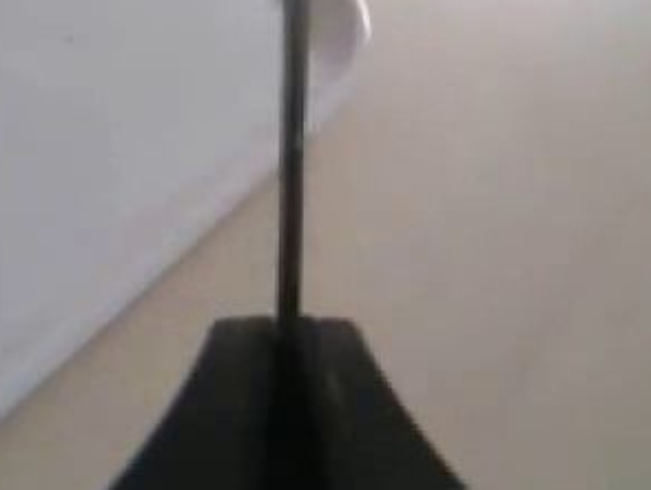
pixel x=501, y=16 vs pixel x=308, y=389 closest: Pixel x=308, y=389.
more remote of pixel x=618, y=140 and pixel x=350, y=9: Pixel x=618, y=140.
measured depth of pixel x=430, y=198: 13 inches.
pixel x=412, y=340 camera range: 12 inches.
